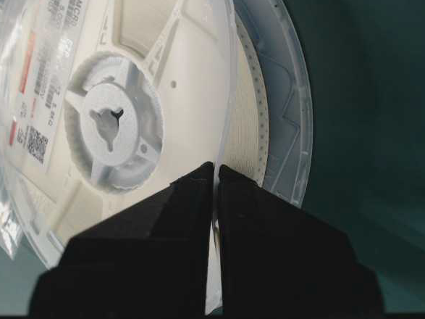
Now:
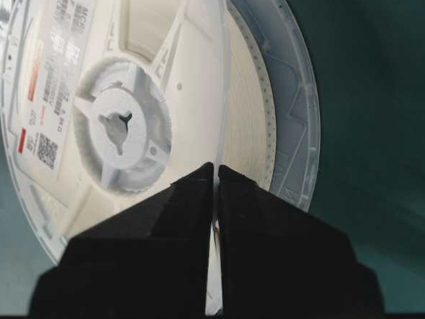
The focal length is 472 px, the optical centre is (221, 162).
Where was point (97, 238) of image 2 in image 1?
on the gripper
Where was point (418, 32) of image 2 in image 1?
out of view
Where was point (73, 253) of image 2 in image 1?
on the gripper
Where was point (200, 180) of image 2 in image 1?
on the gripper
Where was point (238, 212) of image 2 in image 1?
on the gripper
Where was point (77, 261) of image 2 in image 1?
on the gripper
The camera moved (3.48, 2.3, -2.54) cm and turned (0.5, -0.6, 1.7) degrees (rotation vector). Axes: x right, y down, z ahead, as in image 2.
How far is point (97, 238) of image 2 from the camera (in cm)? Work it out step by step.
In image 1: it moves with the camera, so can't triangulate
Depth by eye: about 8.8 cm
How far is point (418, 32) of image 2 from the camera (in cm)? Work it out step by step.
In image 1: out of view, so can't triangulate
Depth by eye: about 12.5 cm
